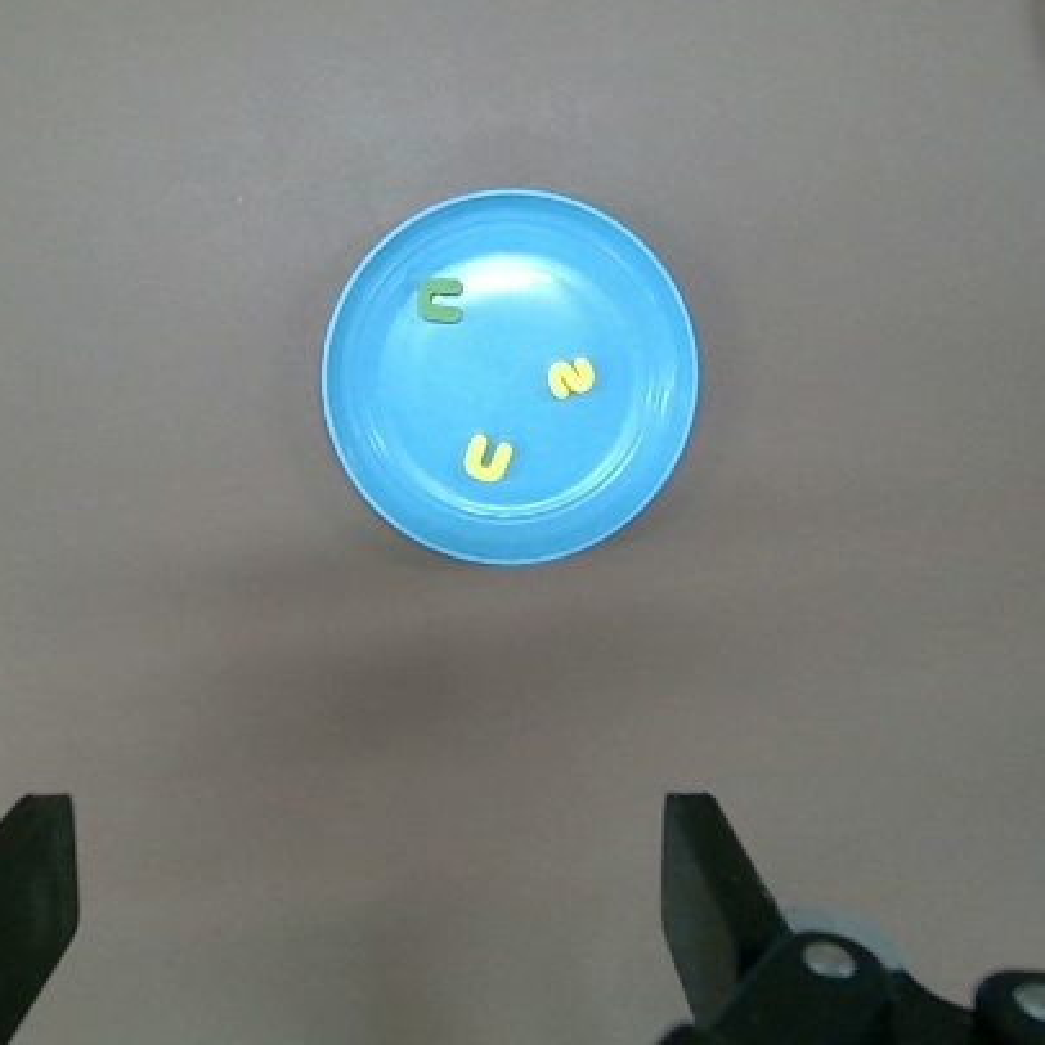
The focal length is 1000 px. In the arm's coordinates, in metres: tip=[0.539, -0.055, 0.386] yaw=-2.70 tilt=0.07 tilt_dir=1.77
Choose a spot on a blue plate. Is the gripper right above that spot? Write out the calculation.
Blue plate: pixel (510, 348)
Spot straight below the gripper: (428, 444)
Gap right in the picture ≈ 0.045 m
Gap up in the picture ≈ 0.052 m
Picture right, in the arm's axes = (cos(yaw), sin(yaw)) = (cos(-2.70), sin(-2.70)) = (-0.904, -0.427)
Picture up, in the arm's axes = (-sin(yaw), cos(yaw)) = (0.427, -0.904)
Move = gap right * picture right + gap up * picture up = 0.045 * (-0.904, -0.427) + 0.052 * (0.427, -0.904) = (-0.018, -0.066) m
Target = tip + move = (0.539, -0.055) + (-0.018, -0.066) = (0.521, -0.121) m
Distance to move = sqrt((-0.018)^2 + (-0.066)^2) = 0.068 m
Lined up (within 0.02 m)? 0.068 >= 0.02, so no
